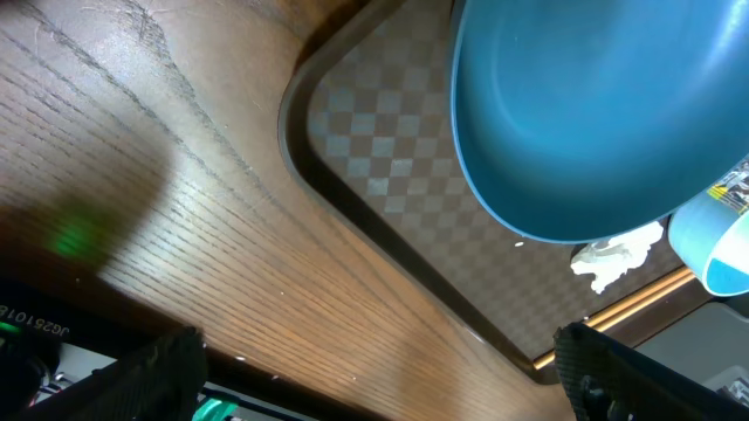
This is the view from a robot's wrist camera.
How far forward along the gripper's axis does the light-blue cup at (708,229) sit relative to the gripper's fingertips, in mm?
150 mm.
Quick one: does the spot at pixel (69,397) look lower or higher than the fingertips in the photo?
Lower.
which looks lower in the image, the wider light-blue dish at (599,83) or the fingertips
The fingertips.
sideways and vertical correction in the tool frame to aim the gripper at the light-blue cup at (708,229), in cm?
22.2 cm right; 4.9 cm down.
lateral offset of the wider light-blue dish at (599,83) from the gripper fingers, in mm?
128 mm right.
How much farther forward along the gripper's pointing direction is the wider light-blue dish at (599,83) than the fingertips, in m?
0.156 m.
